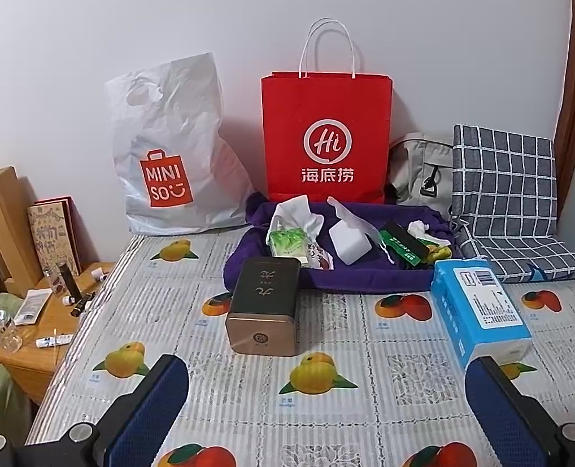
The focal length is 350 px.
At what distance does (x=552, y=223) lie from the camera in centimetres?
57.6

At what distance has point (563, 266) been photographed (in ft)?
1.57

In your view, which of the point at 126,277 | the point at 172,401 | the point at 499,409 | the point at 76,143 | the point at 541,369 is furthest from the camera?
the point at 76,143

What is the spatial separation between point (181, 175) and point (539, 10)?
850mm

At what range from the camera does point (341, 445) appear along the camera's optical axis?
30.0cm

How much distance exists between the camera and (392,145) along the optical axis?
67.1 cm

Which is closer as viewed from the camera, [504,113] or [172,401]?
[172,401]

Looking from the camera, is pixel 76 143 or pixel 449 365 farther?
pixel 76 143

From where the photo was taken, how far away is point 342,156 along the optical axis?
2.021 ft

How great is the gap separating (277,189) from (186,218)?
17.9 cm

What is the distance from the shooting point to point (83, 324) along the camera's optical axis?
0.45 m

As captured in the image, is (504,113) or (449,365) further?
(504,113)

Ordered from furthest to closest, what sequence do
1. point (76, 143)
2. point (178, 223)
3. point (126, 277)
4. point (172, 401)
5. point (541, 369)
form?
1. point (76, 143)
2. point (178, 223)
3. point (126, 277)
4. point (541, 369)
5. point (172, 401)

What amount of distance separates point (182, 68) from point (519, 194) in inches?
25.39

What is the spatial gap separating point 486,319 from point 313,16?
615 millimetres

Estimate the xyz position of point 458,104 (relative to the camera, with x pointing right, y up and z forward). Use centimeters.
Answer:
(36.7, 29.5, 66.3)

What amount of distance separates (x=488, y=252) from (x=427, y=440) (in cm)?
36.1

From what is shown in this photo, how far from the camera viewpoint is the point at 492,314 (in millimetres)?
363

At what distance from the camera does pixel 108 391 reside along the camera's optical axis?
354mm

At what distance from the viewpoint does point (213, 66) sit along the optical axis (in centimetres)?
49.6

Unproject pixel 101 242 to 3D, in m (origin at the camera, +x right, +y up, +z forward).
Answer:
(-0.524, -0.016, 0.877)

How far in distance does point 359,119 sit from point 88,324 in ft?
1.82

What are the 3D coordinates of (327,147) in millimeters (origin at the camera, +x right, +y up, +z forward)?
(70, 156, 608)
